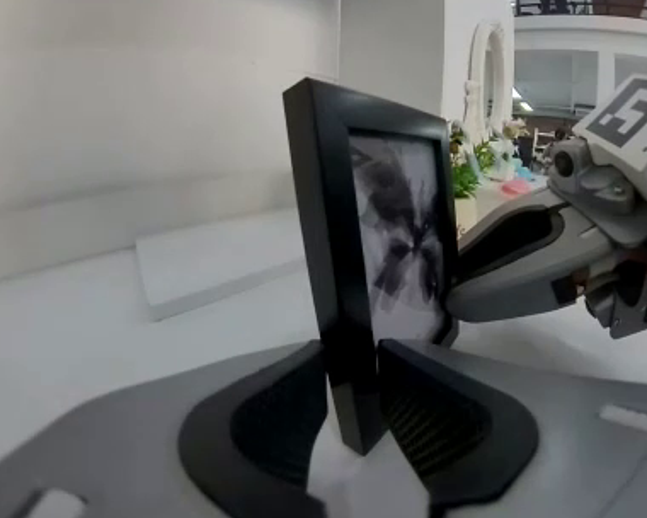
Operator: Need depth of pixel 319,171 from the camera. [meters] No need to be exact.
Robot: 0.08 m.
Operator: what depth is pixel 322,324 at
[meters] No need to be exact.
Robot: 0.10 m.
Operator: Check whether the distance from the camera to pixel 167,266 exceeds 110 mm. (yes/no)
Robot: Yes.
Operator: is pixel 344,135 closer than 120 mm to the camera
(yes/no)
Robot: Yes.
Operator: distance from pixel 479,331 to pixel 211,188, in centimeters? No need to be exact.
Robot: 42 cm.
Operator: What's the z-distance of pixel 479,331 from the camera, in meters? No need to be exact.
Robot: 0.19 m.
